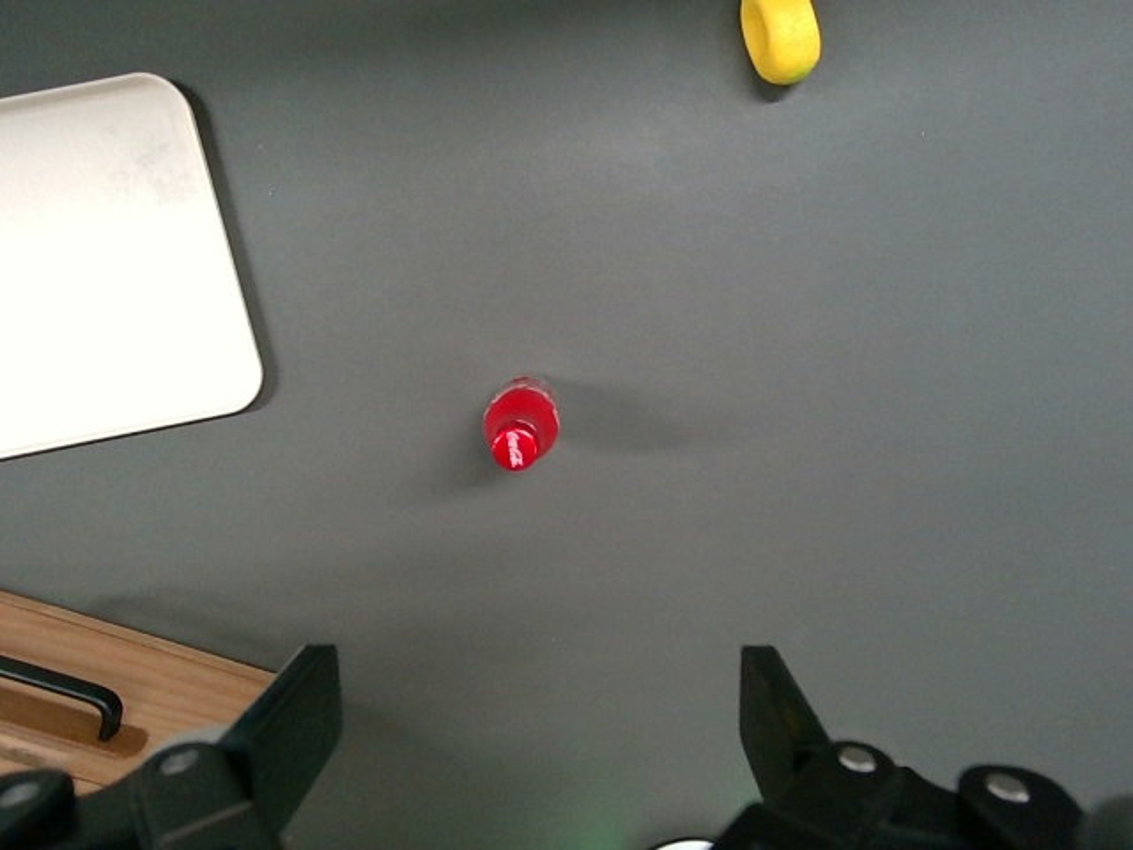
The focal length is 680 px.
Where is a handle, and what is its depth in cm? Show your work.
Pixel: (29, 673)
Opposite edges: (20, 661), (119, 723)
Apparent size = sqrt((119 - 20)^2 + (723 - 661)^2) = 117 px
Actual size ≈ 8.6 cm
Distance from the camera = focal length * actual size / apparent size = 680 * 8.6 / 117 = 50.0 cm
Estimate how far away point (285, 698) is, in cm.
11.9
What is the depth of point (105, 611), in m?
0.610
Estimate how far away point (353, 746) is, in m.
0.644
